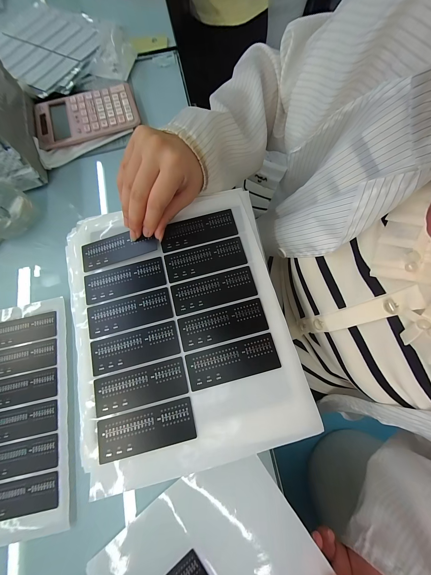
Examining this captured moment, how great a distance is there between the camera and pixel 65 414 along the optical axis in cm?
25.4

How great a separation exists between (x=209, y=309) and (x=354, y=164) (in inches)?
7.87

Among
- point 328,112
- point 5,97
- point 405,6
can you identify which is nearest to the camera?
point 405,6

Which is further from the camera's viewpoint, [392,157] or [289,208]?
[289,208]

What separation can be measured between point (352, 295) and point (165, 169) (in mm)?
232

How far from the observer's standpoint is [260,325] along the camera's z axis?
21.7cm

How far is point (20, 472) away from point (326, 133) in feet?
1.758

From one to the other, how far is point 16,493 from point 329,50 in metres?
0.568

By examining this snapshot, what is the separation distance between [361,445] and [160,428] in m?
0.624

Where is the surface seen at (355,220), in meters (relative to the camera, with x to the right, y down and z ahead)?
(0.125, -0.060, 0.180)

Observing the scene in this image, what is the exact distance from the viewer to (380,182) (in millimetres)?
155

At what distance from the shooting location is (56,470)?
0.241 metres

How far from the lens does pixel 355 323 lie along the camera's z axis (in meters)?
0.219

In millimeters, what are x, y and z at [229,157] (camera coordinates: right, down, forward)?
(17, -162, 251)

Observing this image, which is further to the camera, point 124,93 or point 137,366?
point 124,93

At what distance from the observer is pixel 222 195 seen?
10.27 inches

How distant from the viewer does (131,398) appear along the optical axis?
203mm

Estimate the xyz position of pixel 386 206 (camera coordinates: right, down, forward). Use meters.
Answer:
(0.139, -0.066, 0.163)

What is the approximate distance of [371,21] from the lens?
0.508 feet

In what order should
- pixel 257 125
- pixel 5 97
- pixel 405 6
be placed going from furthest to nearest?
pixel 5 97
pixel 257 125
pixel 405 6

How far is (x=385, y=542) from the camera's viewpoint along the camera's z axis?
0.207 metres

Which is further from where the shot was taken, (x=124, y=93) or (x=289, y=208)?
(x=124, y=93)

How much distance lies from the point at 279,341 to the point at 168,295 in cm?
13.1
